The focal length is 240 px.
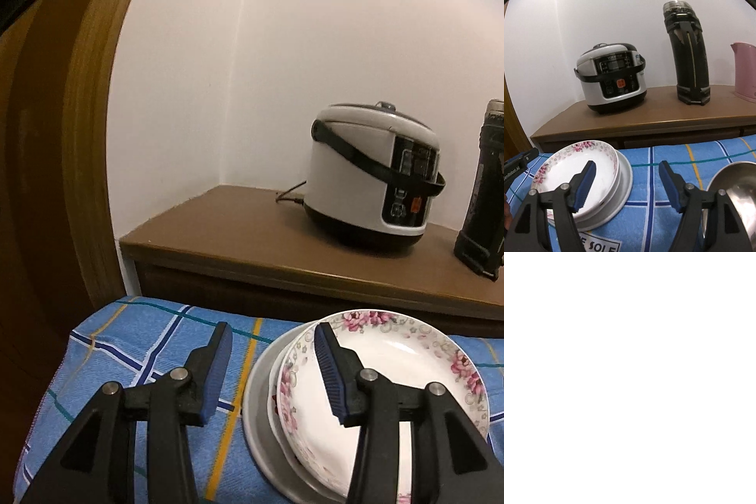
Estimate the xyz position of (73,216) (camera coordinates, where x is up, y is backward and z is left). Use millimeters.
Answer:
(41, -199, 191)

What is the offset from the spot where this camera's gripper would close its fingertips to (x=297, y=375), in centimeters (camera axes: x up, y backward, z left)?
(-4.6, -2.4, -2.2)

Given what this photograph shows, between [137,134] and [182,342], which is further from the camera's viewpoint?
[137,134]

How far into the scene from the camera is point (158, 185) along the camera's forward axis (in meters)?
0.357

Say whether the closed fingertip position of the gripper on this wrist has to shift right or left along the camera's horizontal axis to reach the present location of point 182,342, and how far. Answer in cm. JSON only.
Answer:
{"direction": "left", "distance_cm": 7.5}

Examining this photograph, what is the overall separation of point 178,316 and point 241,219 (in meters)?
0.202

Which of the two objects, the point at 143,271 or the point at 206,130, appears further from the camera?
the point at 206,130

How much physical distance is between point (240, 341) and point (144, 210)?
0.815ft

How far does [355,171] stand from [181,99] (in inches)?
12.31

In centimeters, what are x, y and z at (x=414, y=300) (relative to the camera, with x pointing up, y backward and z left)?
(-5.6, -22.9, -19.0)

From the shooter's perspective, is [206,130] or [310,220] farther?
[206,130]

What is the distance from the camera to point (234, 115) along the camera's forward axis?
55.1cm

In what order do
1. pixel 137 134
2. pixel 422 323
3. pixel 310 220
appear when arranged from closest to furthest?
1. pixel 422 323
2. pixel 137 134
3. pixel 310 220

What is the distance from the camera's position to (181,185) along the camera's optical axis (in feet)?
1.423

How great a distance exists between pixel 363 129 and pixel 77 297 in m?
0.414

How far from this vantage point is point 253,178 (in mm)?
616

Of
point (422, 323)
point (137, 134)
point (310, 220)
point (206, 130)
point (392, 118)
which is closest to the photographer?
point (422, 323)

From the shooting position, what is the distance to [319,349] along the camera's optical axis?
0.347ft

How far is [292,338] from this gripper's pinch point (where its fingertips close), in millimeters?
91

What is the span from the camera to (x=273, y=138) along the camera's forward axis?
559 mm

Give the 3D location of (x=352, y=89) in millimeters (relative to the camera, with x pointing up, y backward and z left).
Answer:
(413, -455, -239)

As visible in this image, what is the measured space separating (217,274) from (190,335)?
0.086 metres

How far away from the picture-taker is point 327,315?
0.855 feet

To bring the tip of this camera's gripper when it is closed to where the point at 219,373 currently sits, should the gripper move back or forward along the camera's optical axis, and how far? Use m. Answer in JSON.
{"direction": "back", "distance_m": 0.037}

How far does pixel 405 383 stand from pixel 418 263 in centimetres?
20.1

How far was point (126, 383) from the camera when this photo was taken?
151 mm

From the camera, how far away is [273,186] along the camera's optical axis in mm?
614
